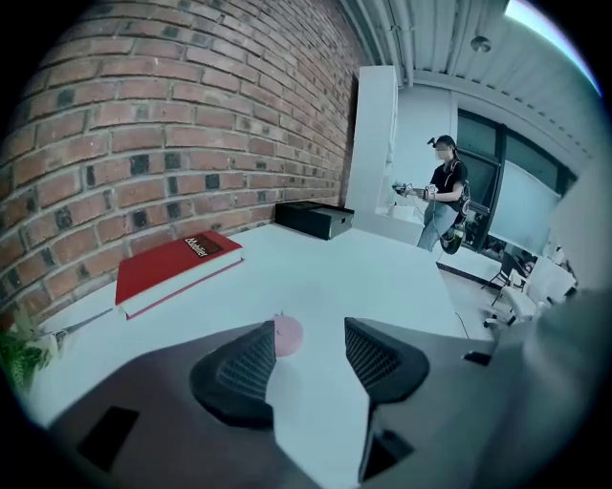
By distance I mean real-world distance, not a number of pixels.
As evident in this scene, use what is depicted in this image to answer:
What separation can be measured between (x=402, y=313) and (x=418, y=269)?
0.201 metres

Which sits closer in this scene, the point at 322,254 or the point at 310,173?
the point at 322,254

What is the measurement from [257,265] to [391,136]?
3.939 feet

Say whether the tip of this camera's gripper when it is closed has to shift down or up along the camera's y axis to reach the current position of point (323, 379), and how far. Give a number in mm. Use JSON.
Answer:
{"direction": "down", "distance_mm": 86}

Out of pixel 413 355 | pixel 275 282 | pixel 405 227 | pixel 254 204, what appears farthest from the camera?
pixel 405 227

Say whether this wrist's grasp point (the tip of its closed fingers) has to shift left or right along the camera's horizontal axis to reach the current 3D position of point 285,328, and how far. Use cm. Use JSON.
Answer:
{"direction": "left", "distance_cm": 3.8}

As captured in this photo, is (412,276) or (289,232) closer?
(412,276)

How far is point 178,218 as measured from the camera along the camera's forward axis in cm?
28.5

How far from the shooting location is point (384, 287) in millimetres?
269

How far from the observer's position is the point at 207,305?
7.44 inches

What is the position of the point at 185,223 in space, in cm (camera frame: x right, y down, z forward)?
(-31.4, -6.5, 30.5)

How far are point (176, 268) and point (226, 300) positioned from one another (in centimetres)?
11.2

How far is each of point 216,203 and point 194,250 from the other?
0.558ft

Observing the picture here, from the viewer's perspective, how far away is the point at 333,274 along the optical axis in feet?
0.979

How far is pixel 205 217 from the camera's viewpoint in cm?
34.7

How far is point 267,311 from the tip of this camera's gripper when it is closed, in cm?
11.8

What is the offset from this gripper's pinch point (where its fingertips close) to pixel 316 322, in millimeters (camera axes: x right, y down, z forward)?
(3, 51, 80)

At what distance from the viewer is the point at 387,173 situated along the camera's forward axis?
4.607 ft

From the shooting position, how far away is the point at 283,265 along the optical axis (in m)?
0.315

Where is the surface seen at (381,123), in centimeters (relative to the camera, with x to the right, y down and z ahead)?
(49.6, -84.9, 73.8)

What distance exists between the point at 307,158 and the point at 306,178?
0.099m

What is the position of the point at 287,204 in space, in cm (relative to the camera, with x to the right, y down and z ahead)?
(-8.1, -17.1, 55.1)

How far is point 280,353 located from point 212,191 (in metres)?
0.413

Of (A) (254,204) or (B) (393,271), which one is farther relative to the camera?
(A) (254,204)

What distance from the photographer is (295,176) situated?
0.617m

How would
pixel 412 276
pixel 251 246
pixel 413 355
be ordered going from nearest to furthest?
pixel 413 355 → pixel 412 276 → pixel 251 246

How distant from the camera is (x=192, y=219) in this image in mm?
318
